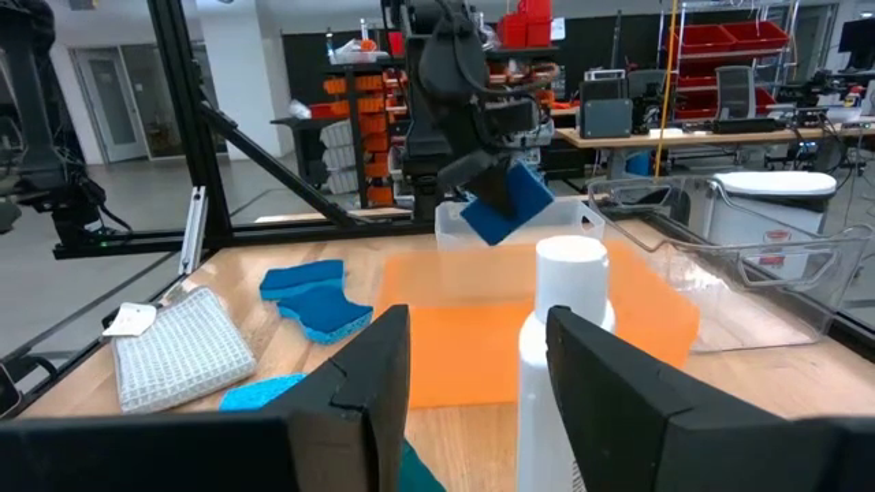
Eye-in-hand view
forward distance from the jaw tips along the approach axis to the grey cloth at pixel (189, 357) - 24 centimetres
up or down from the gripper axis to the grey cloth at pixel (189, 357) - Down
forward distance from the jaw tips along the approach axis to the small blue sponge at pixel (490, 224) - 38 centimetres
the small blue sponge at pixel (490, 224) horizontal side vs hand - Right
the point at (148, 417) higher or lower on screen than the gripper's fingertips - Lower
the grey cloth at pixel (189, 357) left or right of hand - Left
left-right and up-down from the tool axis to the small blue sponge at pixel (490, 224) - Right: 4 centimetres; down: 9 centimetres
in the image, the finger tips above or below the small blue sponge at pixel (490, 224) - Below
